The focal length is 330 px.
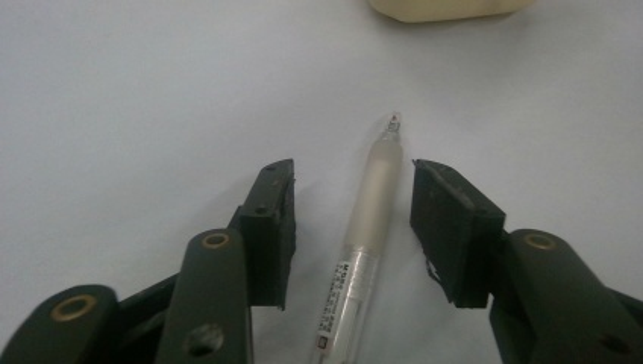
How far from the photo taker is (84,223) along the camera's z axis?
0.362ft

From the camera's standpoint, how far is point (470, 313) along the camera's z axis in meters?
0.096

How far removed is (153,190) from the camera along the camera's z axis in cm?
11.6

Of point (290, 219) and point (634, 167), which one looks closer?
point (290, 219)

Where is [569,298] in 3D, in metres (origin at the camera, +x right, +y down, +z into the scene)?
(0.040, 0.019, 0.053)

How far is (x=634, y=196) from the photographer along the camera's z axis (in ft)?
0.366

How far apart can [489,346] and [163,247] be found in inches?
4.04

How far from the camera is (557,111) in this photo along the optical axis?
0.129 m

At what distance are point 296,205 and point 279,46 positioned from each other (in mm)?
78

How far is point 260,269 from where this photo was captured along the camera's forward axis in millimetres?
72

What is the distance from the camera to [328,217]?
11.0 centimetres

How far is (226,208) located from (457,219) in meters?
0.074

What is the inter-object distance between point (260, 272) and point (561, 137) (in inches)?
4.80

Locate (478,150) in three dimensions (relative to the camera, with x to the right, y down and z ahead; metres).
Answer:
(0.058, -0.012, 0.121)

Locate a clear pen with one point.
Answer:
[363, 243]

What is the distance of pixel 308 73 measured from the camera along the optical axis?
14.0 centimetres

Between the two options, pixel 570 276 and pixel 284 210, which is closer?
pixel 570 276

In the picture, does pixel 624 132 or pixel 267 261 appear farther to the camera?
pixel 624 132
